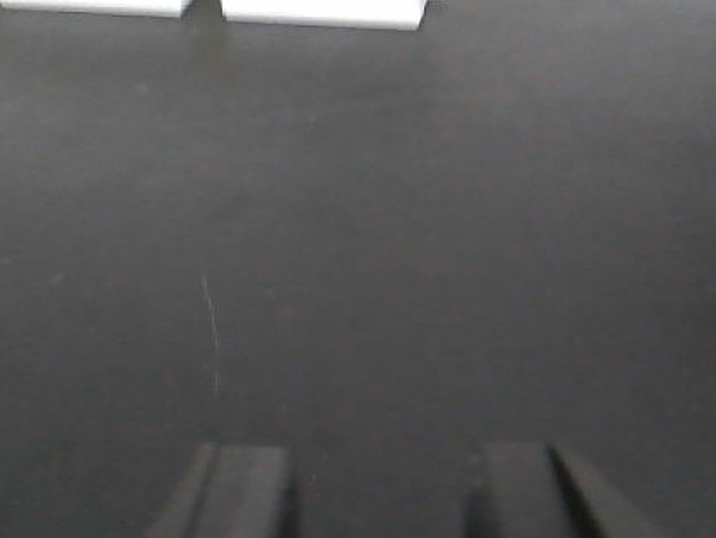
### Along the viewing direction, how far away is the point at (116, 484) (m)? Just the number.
0.279

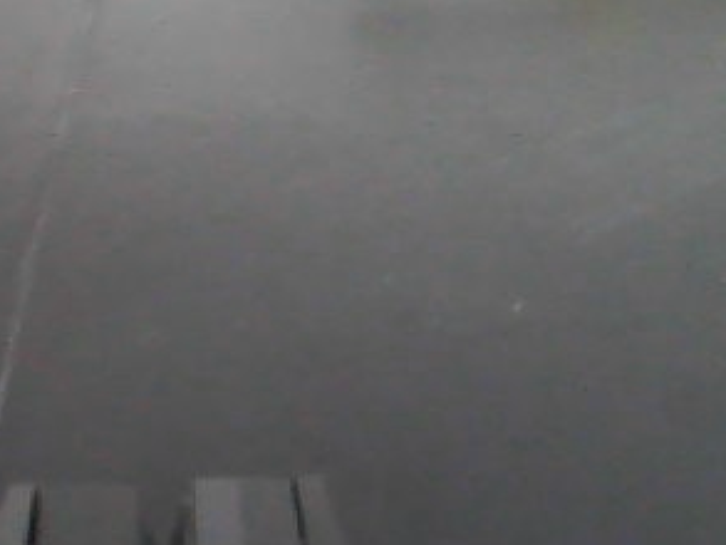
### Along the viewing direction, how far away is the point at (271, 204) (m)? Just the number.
0.494

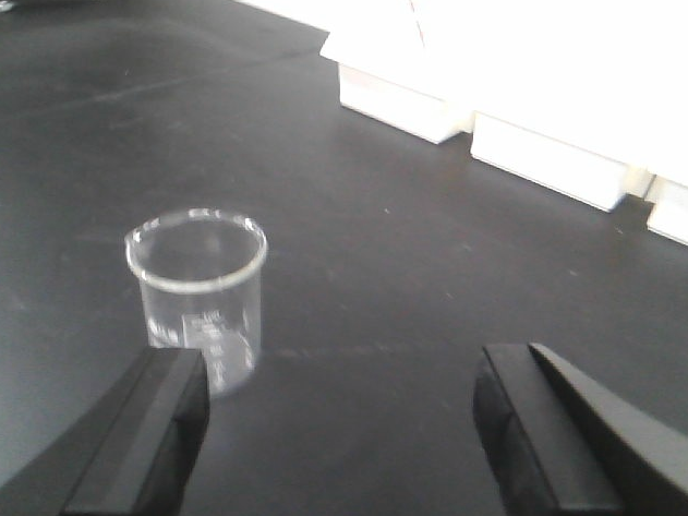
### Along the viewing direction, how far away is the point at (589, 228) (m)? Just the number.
0.407

